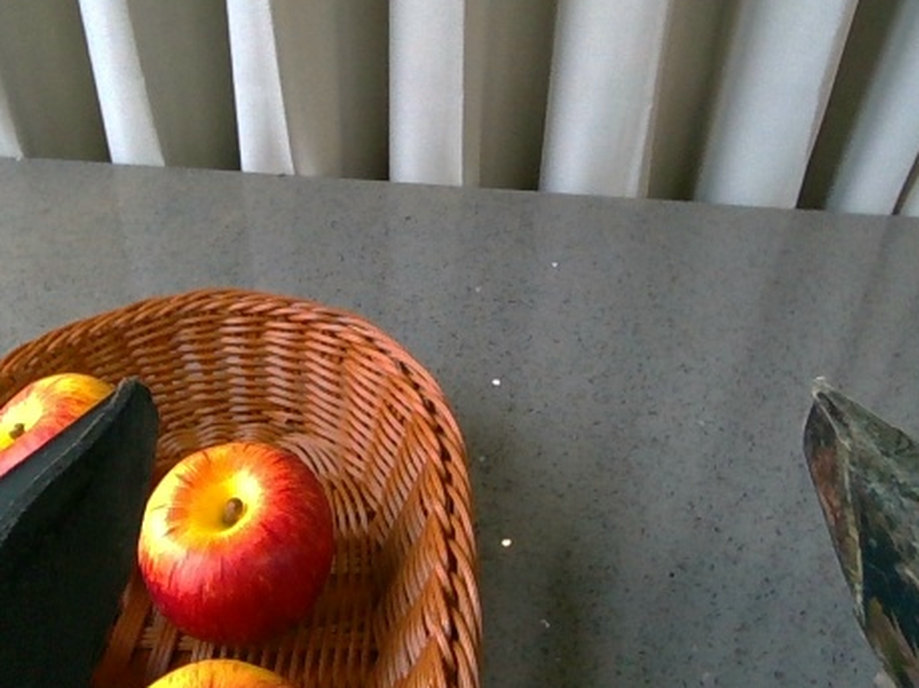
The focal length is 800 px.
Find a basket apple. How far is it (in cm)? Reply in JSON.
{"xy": [237, 520], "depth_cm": 28.5}
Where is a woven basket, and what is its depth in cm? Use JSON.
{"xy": [237, 366], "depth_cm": 41.5}
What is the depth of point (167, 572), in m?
0.28
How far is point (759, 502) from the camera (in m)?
0.39
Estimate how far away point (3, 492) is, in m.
0.08
